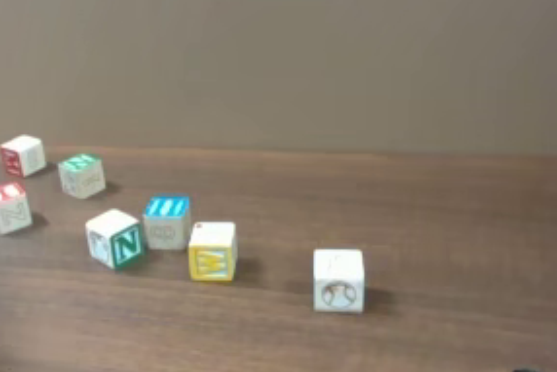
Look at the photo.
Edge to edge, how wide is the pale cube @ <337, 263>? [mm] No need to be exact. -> 30 millimetres
